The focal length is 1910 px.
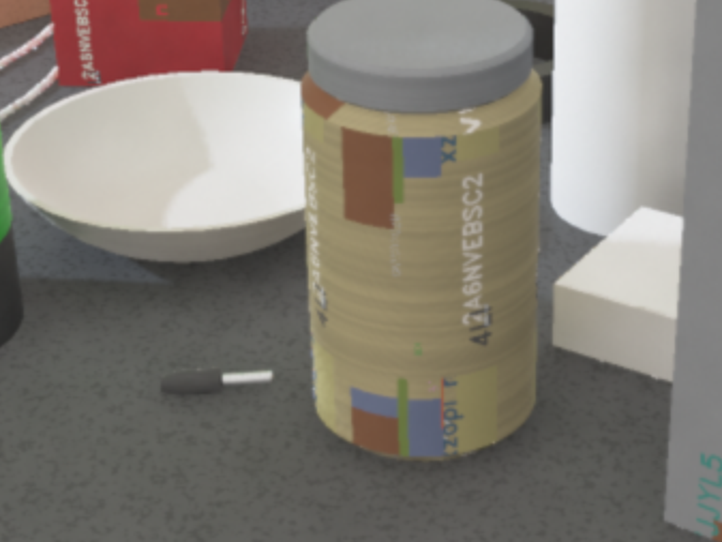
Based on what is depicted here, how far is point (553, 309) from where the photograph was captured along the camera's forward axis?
0.686 m

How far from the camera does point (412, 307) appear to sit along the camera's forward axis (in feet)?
1.963

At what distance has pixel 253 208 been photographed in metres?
0.787

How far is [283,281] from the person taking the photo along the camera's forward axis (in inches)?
29.21

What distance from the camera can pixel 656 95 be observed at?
0.733 meters

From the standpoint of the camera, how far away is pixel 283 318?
0.718 metres

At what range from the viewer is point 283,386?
0.677m

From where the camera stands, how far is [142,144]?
2.703 feet

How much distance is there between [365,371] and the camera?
0.616 meters
